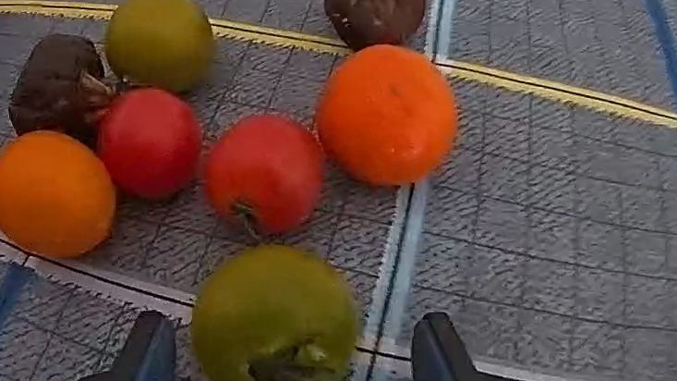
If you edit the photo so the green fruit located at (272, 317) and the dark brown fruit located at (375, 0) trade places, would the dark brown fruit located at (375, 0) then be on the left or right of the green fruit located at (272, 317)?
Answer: left
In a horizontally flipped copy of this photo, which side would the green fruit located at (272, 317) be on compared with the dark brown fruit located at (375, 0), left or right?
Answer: right
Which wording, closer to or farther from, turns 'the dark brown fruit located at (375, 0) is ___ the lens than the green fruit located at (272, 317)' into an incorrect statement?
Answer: closer to
